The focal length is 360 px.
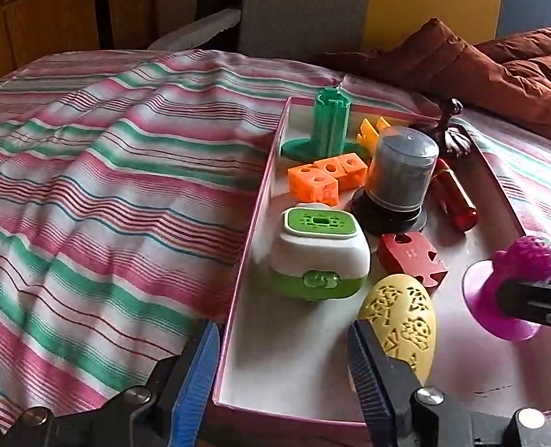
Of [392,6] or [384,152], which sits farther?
[392,6]

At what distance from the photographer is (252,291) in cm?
20.3

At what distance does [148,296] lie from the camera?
201 mm

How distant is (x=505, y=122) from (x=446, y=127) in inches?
9.51

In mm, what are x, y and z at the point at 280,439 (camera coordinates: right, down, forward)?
(2, 100, 142)

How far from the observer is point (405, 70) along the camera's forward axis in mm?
438

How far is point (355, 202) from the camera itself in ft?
0.83

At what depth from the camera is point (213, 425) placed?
146mm

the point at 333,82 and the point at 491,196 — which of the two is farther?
the point at 333,82

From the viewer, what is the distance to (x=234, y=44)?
3.353 feet

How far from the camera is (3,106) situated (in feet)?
1.47

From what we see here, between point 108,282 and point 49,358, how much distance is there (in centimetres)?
6.3

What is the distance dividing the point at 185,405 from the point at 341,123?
25.1 cm

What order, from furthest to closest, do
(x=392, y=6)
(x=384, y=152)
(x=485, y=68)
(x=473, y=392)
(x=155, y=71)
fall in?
1. (x=392, y=6)
2. (x=155, y=71)
3. (x=485, y=68)
4. (x=384, y=152)
5. (x=473, y=392)

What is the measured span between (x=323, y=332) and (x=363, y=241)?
0.06m

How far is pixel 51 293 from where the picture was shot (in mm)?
192

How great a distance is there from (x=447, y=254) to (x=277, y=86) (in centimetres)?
31.3

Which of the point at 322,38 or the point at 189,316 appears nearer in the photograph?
the point at 189,316

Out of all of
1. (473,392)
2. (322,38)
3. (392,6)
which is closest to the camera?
(473,392)

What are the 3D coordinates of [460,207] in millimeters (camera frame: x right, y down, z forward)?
(138, -13, 240)

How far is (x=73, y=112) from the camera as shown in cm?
39.3

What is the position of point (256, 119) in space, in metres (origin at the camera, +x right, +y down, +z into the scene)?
(-0.020, -0.111, 0.366)

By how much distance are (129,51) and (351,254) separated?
64.9cm
